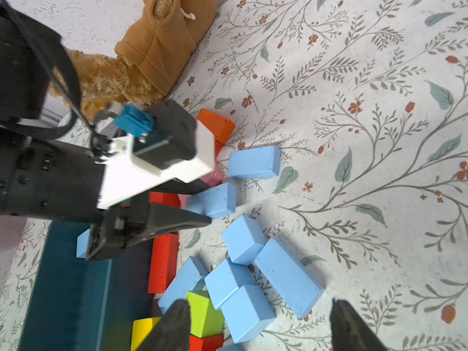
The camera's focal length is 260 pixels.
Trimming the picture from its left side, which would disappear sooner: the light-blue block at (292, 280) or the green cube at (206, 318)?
The green cube.
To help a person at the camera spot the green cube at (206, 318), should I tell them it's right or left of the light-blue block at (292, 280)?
Left.
